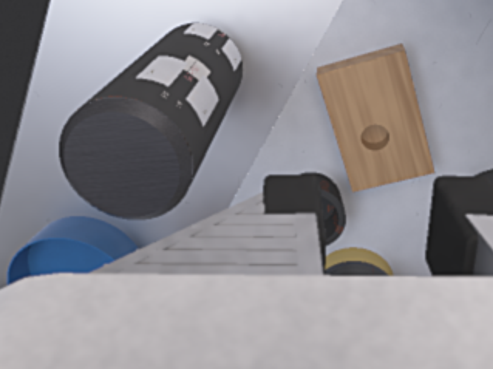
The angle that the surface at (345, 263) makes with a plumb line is 1°.
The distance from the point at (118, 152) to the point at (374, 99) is 15.8 cm.
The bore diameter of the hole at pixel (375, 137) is 1.7 cm.
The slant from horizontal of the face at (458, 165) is 0°.
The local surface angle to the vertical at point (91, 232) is 5°.
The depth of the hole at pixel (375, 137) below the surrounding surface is 1.1 cm.
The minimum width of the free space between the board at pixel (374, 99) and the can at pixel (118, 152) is 4.3 cm.
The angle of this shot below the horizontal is 60°.
